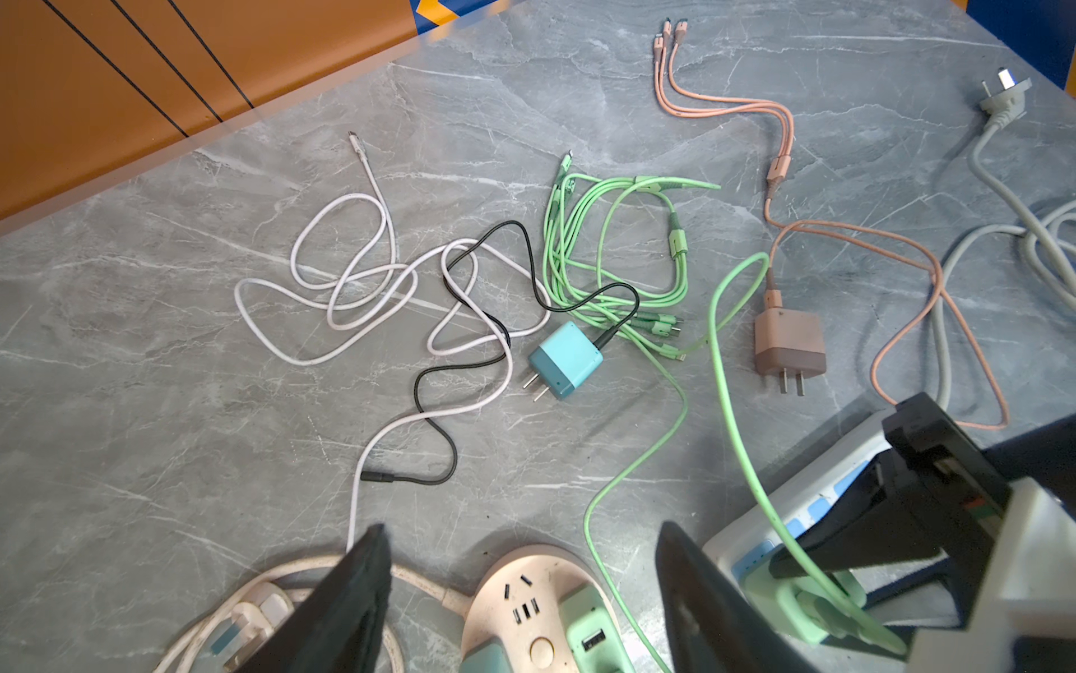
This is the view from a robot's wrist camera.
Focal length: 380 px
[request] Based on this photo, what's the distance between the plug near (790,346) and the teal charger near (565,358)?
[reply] It comes to 172 mm.
